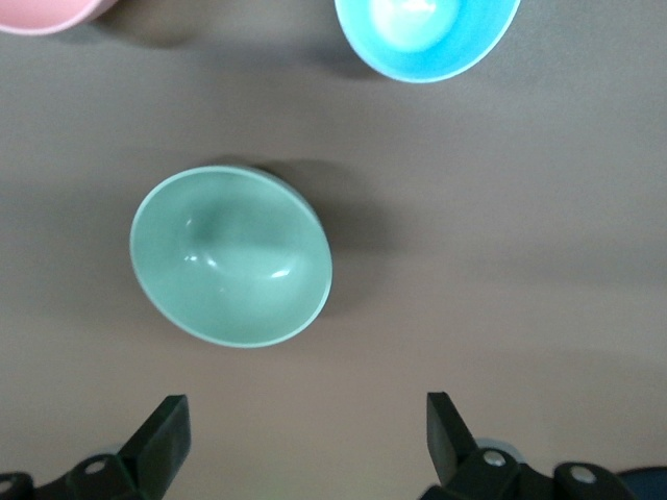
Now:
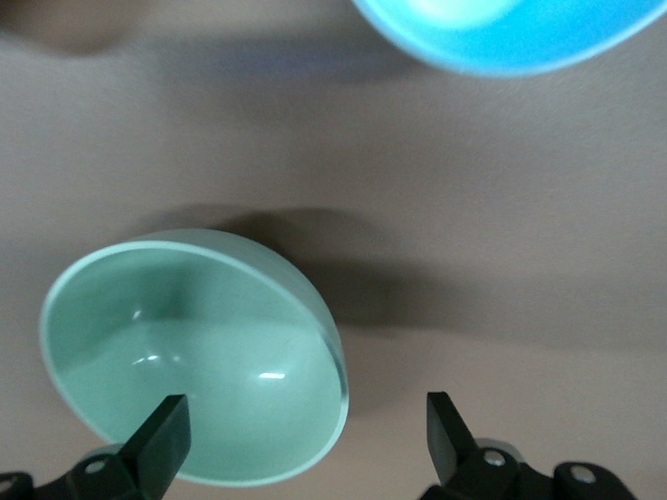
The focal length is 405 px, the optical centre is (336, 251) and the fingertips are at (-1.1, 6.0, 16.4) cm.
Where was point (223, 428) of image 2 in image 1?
[245, 310]
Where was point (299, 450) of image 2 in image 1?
[296, 318]
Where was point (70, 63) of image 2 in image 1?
[154, 53]
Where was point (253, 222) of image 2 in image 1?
[272, 167]
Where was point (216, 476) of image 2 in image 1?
[238, 340]
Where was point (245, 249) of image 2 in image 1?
[270, 176]
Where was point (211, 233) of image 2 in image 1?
[246, 166]
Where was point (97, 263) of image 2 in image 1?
[170, 184]
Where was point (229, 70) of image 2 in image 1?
[262, 64]
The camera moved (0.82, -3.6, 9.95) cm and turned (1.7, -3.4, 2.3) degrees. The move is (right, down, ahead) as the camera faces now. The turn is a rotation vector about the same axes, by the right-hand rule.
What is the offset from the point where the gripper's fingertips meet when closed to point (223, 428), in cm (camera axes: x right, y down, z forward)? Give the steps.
In image 1: (245, 310)
Lens distortion: small
Without the rotation = (245, 310) rotated by (-1.7, 3.4, -2.3) degrees = (272, 325)
Disparity in y = 325 - 428 = -103 px
Pixels from centre = 325 - 251 = 74 px
Depth = (focal length * move down - pixels from centre * move ahead) / disparity = (405 * (-3.6) - 74 * 9.95) / (-103) = (-1458 - 736.3) / (-103) = -2194.3 / (-103) = 21.3 cm
Right of the camera = (x - centre x) * depth / focal length = (223 - 336) * 21.3 / 405 = -5.9 cm
Down from the camera = (y - centre y) * depth / focal length = (428 - 251) * 21.3 / 405 = 9.3 cm
From the fingertips = (right, down, depth) - fingertips = (-5.9, 9.3, 21.3) - (-1.1, 6.0, 16.4) = (-4.8, 3.3, 4.9) cm
Would the fingertips close on that exact spot? no
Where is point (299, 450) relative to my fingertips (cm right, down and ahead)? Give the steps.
In image 1: (296, 318)
Lens distortion: small
Without the rotation = (296, 318) rotated by (-1.7, 3.4, -2.3) degrees = (323, 331)
Disparity in y = 331 - 450 = -119 px
Pixels from centre = 331 - 251 = 80 px
Depth = (focal length * move down - pixels from centre * move ahead) / disparity = (405 * (-3.6) - 80 * 9.95) / (-119) = (-1458 - 796) / (-119) = -2254 / (-119) = 18.9 cm
Right of the camera = (x - centre x) * depth / focal length = (299 - 336) * 18.9 / 405 = -1.7 cm
Down from the camera = (y - centre y) * depth / focal length = (450 - 251) * 18.9 / 405 = 9.3 cm
From the fingertips = (right, down, depth) - fingertips = (-1.7, 9.3, 18.9) - (-1.1, 6.0, 16.4) = (-0.6, 3.3, 2.5) cm
Would the fingertips close on that exact spot? no
